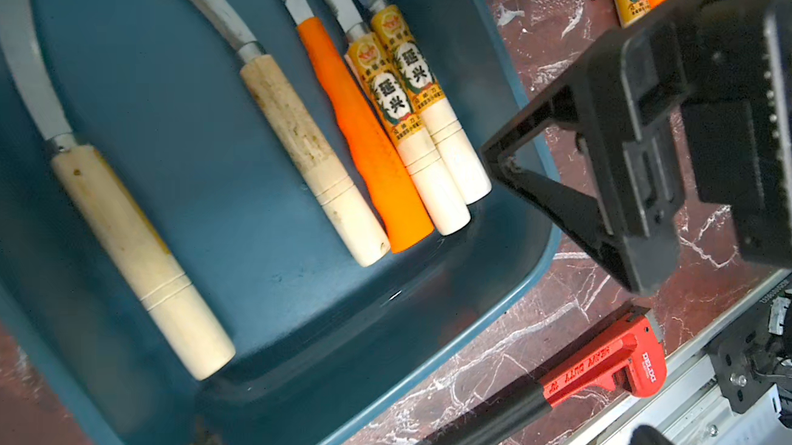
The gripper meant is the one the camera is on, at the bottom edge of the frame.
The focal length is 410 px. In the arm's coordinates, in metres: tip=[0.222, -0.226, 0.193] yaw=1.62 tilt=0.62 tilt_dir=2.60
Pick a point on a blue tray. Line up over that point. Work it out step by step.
Blue tray: at (340, 331)
Where the gripper would land: (323, 309)
Offset right in the picture ≈ 0.009 m
Offset up in the picture ≈ -0.012 m
Picture right, in the arm's axes = (cos(yaw), sin(yaw)) = (cos(1.62), sin(1.62)) = (-0.049, 0.999)
Picture up, in the arm's axes = (-sin(yaw), cos(yaw)) = (-0.999, -0.049)
Move = offset right × picture right + offset up × picture up = 0.009 × (-0.049, 0.999) + (-0.012) × (-0.999, -0.049) = (0.012, 0.010) m
Goal = tip + move = (0.222, -0.226) + (0.012, 0.010) = (0.234, -0.216) m
Distance to move = √(0.012² + 0.010²) = 0.016 m
Lined up before the move (within 0.02 m)? 0.016 < 0.02, so yes
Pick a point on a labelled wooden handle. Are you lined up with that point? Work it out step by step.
Labelled wooden handle: at (162, 286)
Where the gripper would land: (323, 309)
Offset right in the picture ≈ -0.084 m
Offset up in the picture ≈ 0.021 m
Picture right, in the arm's axes = (cos(yaw), sin(yaw)) = (cos(1.62), sin(1.62)) = (-0.049, 0.999)
Picture up, in the arm's axes = (-sin(yaw), cos(yaw)) = (-0.999, -0.049)
Move = offset right × picture right + offset up × picture up = -0.084 × (-0.049, 0.999) + 0.021 × (-0.999, -0.049) = (-0.017, -0.085) m
Goal = tip + move = (0.222, -0.226) + (-0.017, -0.085) = (0.205, -0.311) m
Distance to move = √((-0.017)² + (-0.085)²) = 0.087 m
Lined up (within 0.02 m)? 0.087 ≥ 0.02, so no
